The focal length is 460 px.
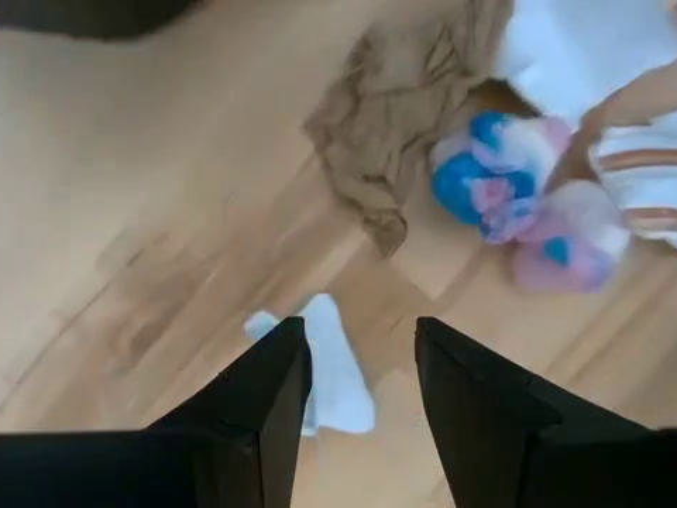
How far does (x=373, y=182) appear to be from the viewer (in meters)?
0.203

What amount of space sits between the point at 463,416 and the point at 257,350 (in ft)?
0.124

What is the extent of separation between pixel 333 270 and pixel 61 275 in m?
0.123

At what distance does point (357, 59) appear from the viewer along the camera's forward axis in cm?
21.4

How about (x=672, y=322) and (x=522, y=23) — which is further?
(x=672, y=322)

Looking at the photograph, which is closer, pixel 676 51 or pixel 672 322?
pixel 676 51

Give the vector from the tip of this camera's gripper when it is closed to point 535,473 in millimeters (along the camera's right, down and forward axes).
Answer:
(19, 8, -51)

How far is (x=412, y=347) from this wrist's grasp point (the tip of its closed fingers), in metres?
0.113

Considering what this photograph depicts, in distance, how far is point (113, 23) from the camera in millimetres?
200

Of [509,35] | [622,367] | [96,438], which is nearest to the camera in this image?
[96,438]

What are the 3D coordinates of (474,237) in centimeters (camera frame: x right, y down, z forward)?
(6.5, -0.8, 22.0)

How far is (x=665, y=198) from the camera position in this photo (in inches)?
7.71

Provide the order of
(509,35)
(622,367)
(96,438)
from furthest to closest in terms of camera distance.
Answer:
1. (622,367)
2. (509,35)
3. (96,438)

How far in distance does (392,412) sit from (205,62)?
0.604 feet

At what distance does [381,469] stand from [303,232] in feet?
0.386

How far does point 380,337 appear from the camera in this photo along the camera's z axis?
0.215 metres

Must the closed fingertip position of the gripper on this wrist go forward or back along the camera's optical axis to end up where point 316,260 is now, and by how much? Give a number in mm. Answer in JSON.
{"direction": "forward", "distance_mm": 102}

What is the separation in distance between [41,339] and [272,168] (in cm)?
13.0

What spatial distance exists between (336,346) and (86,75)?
167 mm

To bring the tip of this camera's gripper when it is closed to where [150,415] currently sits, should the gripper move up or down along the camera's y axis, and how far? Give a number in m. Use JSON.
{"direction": "down", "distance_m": 0.054}

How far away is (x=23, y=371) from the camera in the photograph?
7.80 inches

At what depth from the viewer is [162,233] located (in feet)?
0.671

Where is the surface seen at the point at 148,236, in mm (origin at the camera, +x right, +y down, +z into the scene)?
(-86, -8, 204)

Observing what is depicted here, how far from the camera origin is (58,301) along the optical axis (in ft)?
0.655

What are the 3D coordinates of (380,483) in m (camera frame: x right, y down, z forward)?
(0.020, 0.109, 0.215)

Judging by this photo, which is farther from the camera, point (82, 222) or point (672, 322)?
point (672, 322)

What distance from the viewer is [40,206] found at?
199mm
